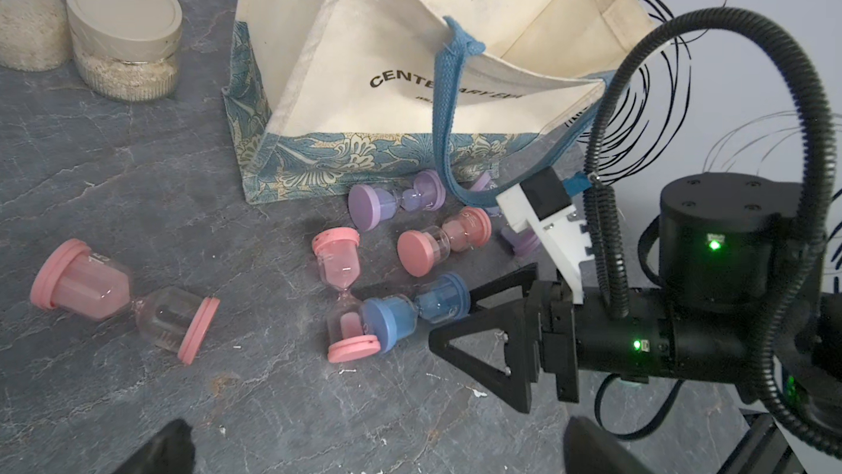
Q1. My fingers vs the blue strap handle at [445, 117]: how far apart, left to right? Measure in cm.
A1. 4.7 right

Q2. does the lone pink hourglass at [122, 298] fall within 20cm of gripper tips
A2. No

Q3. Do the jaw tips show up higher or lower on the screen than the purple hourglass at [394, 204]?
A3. Lower

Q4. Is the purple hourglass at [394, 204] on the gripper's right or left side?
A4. right

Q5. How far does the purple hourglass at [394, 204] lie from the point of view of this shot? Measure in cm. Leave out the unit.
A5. 40.4

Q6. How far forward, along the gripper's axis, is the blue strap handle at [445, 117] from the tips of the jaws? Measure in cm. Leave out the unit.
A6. 20.6

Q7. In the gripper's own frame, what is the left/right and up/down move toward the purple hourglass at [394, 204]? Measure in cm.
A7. 1.8 right, 9.3 down

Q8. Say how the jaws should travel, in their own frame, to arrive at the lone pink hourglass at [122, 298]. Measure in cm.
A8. 17.1 left, 8.5 down, 15.0 forward

